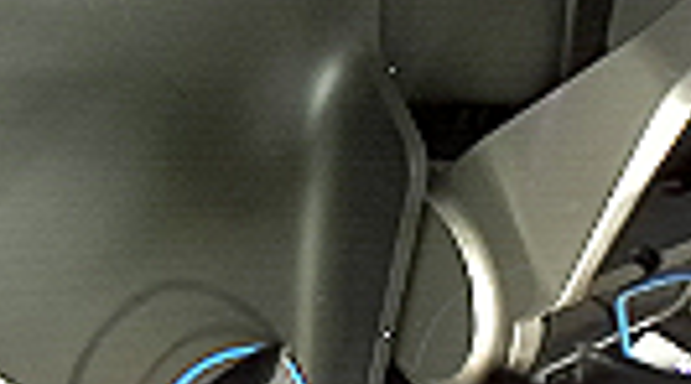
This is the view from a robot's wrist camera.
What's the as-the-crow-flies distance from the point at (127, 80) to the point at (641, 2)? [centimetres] 34 centimetres.
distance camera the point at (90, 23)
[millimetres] 165 millimetres.
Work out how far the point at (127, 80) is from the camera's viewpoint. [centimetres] 18 centimetres.
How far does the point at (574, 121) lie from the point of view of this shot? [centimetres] 18 centimetres.
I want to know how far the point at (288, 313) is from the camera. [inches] 10 inches.
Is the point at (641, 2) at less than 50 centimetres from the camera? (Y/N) Y.
